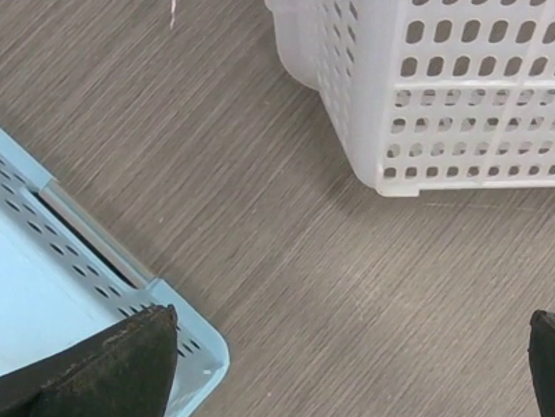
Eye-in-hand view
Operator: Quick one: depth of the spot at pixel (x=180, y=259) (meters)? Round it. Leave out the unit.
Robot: 0.35
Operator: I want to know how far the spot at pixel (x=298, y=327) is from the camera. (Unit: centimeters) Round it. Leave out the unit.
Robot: 34
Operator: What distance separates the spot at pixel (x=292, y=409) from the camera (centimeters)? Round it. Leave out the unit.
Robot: 34
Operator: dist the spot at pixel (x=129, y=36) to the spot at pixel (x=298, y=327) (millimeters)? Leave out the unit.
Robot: 198
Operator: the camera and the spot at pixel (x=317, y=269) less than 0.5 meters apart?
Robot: Yes
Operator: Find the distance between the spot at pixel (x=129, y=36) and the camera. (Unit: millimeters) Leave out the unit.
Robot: 375
